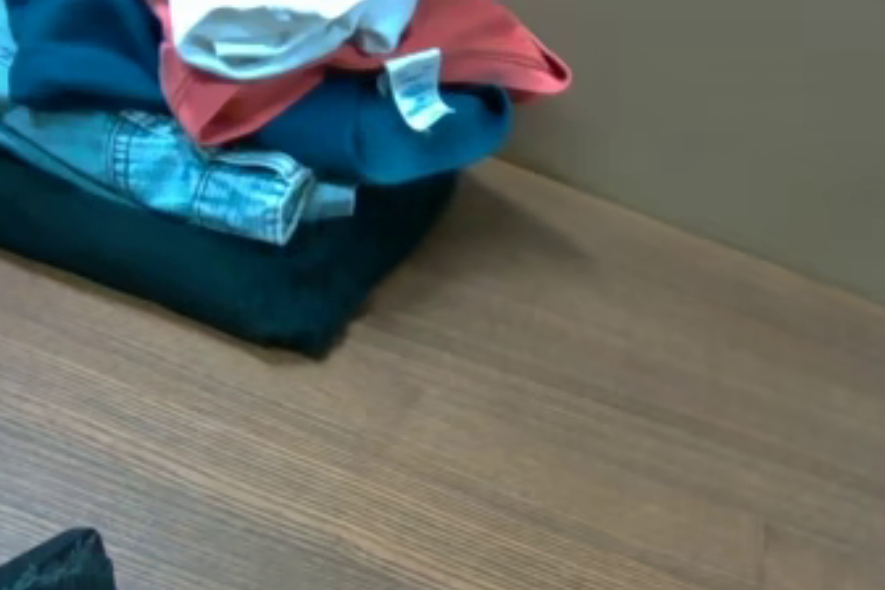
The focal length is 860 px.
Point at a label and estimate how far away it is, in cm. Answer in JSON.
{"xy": [414, 72], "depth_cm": 41.3}
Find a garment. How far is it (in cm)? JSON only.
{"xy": [280, 296], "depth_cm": 37.4}
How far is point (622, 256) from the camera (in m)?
0.56
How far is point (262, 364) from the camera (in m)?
0.37
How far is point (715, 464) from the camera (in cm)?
40.7
